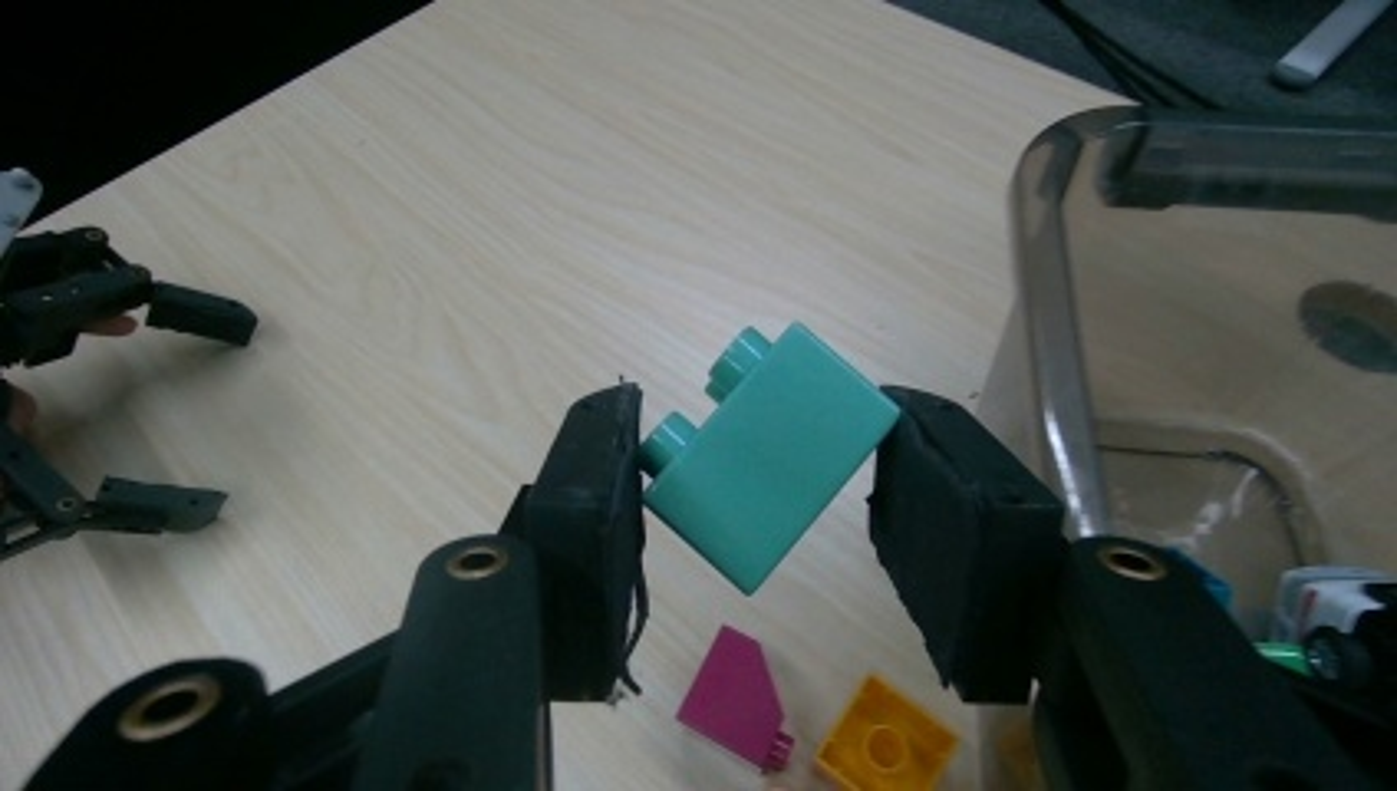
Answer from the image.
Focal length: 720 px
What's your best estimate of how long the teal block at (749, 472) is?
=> 2.8 cm
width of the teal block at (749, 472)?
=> 1.7 cm
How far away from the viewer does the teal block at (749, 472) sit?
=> 8.5 cm
